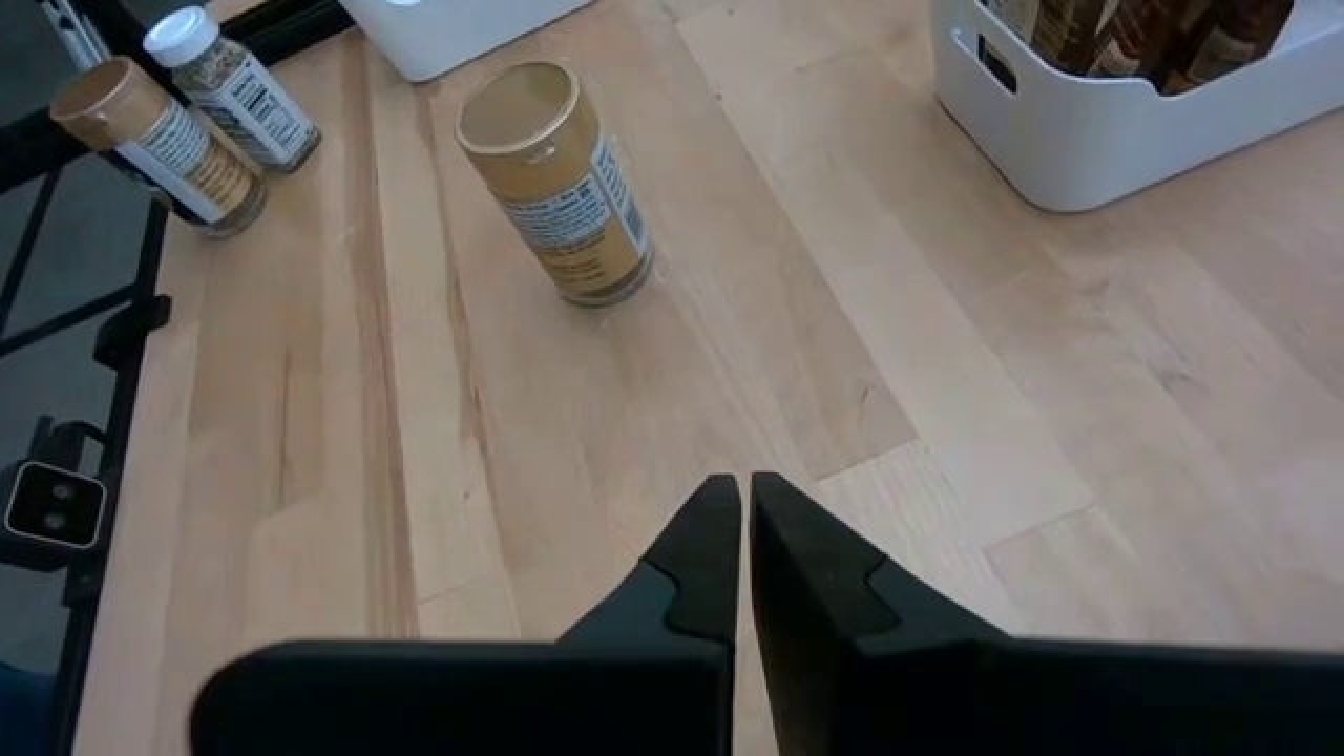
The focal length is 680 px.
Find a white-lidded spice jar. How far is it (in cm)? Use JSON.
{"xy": [221, 74], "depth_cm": 44.9}
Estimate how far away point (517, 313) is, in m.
0.38
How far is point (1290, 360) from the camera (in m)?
0.26
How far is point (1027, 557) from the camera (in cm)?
24.9
